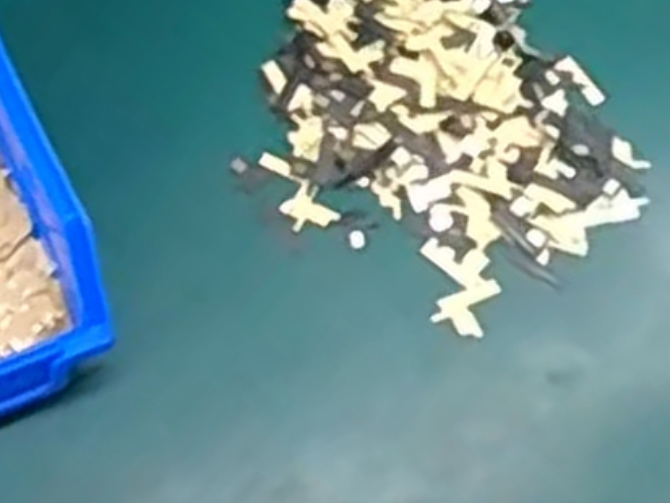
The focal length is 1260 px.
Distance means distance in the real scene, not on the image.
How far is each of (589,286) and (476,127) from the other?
70 millimetres

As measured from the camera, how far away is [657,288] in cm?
46.7

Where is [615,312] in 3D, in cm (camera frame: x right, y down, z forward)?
(9.6, 2.1, 45.9)

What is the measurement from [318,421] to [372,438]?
0.060 ft

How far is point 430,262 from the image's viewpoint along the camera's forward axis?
1.484ft

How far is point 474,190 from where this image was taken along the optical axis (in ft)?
1.519

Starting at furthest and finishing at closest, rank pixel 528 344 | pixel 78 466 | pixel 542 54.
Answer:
1. pixel 542 54
2. pixel 528 344
3. pixel 78 466

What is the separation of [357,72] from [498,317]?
10.4 cm

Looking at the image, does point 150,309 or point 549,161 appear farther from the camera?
point 549,161

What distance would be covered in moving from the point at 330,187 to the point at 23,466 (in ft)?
0.480

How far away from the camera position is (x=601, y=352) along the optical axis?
1.480ft

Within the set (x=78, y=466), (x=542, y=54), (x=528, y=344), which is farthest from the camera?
(x=542, y=54)

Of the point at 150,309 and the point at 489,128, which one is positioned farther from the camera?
the point at 489,128

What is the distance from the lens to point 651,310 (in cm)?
46.2

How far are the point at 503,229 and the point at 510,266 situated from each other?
14 mm

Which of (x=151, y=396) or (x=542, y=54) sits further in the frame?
(x=542, y=54)

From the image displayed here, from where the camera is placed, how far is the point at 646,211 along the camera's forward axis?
1.566ft

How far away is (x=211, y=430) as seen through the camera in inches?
16.49

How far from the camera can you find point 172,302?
0.431 metres

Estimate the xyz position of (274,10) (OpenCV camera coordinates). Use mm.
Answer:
(-23, -93, 487)

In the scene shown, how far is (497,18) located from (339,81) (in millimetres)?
70

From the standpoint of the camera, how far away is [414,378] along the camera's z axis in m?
0.437

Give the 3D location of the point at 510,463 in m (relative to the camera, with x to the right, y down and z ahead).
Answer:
(0.056, 0.069, 0.428)
